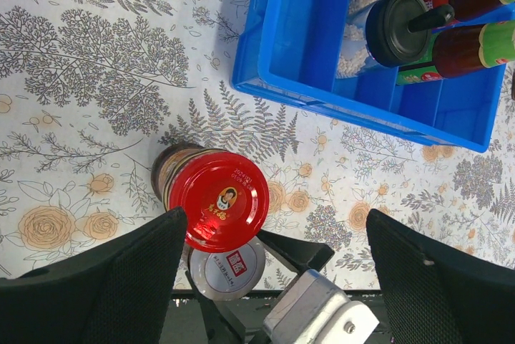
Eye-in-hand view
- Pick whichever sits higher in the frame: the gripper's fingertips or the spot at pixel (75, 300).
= The gripper's fingertips
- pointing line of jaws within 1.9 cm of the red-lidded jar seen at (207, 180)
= No
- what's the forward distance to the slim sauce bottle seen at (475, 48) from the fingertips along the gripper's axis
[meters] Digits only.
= 0.206
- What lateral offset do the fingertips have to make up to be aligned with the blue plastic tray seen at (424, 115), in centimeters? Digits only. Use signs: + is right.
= +18.8
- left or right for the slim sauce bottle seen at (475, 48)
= right
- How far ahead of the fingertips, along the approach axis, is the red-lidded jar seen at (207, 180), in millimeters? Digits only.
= 35
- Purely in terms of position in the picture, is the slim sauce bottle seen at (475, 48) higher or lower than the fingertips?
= Higher
